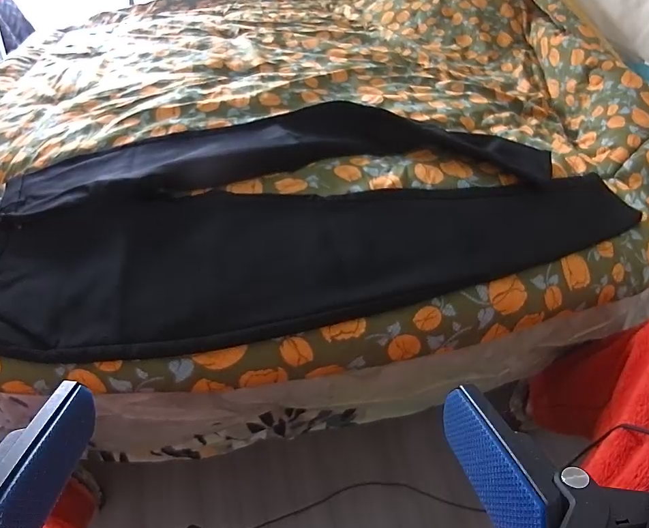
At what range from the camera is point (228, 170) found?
0.531 meters

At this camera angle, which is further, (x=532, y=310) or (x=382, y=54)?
(x=382, y=54)

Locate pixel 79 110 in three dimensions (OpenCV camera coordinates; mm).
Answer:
(-487, -318, 711)

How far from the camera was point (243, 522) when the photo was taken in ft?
2.263

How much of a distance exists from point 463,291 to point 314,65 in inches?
27.95

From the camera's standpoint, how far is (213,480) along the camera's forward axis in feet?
2.452

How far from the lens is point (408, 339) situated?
0.407 m

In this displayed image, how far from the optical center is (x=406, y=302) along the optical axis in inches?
16.12

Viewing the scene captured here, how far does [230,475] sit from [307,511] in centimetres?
17.2

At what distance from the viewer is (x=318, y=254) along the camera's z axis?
17.31 inches

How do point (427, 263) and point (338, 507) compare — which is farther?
point (338, 507)

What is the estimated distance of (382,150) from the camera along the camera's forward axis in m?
0.609

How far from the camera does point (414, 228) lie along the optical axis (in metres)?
0.481

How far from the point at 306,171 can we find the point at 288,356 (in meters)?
0.276

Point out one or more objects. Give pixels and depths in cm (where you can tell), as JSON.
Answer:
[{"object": "floral orange-and-green quilt", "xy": [273, 61], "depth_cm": 93.1}, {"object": "thin black cable", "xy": [287, 514]}]

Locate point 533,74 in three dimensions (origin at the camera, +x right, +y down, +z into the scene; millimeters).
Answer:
(535, -463, 883)

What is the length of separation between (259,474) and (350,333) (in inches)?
21.52

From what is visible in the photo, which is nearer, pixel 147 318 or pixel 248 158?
pixel 147 318
